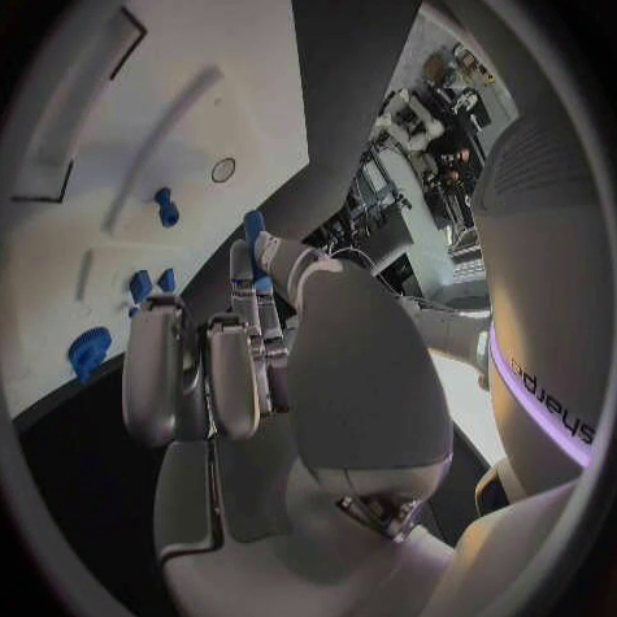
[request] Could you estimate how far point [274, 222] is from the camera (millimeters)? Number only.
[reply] 309
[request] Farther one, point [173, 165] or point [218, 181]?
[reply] point [218, 181]
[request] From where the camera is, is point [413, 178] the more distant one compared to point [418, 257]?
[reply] no
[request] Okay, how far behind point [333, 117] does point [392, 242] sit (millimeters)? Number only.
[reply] 1210
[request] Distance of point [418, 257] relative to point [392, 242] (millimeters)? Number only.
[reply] 1851
